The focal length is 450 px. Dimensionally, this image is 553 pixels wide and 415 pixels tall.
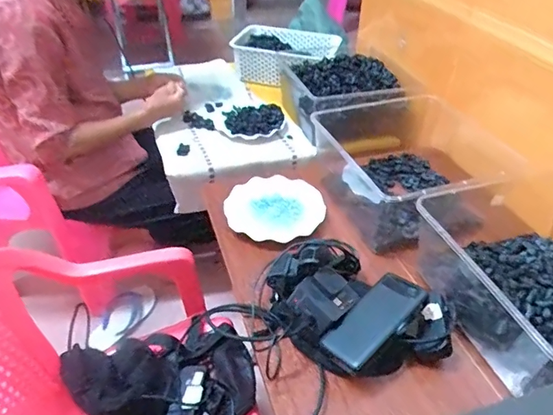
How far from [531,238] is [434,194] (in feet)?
0.731

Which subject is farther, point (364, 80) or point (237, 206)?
point (364, 80)

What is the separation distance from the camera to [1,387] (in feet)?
2.159

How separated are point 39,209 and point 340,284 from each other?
936 millimetres

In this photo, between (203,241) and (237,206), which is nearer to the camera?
(237,206)

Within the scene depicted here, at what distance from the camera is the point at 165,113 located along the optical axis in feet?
4.050

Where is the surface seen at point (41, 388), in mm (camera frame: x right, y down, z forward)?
(-389, 298, 743)

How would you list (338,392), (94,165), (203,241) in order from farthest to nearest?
(203,241) → (94,165) → (338,392)

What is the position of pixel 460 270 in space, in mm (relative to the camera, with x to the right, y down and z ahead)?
(292, 99, 714)

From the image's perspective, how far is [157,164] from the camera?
1.260 m

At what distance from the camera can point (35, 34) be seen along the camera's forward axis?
1.101 meters

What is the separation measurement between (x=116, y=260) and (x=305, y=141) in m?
0.586

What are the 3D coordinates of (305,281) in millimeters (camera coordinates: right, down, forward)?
(42, 106, 641)

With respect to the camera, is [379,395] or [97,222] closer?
[379,395]

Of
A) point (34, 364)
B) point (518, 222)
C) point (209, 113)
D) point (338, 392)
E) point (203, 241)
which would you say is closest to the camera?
point (338, 392)

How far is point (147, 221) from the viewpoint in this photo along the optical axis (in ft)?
4.331

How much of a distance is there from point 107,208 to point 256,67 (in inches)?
24.40

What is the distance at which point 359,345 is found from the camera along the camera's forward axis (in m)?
0.589

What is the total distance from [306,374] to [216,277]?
0.962 metres

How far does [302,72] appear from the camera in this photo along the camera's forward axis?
1269 mm

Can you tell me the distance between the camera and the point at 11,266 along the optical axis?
0.705 m

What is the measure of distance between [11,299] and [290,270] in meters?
0.447

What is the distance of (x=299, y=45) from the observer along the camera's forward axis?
1.530 meters
